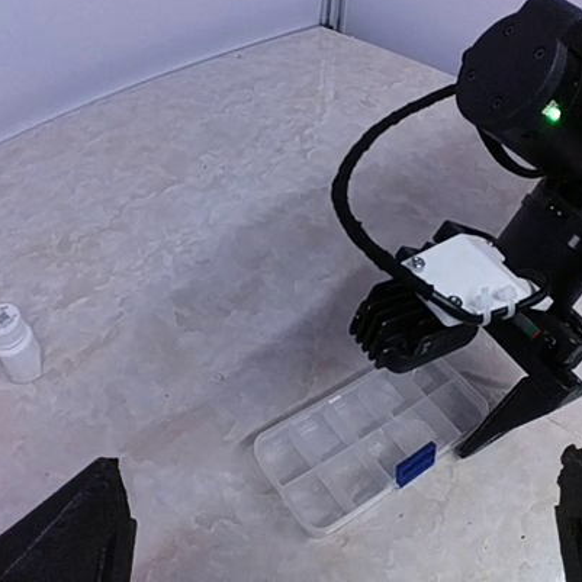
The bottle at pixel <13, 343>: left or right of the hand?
left
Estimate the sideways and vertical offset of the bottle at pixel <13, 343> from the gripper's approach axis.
left: 19.4cm, then down: 8.6cm
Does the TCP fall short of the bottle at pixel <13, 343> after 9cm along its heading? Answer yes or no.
yes
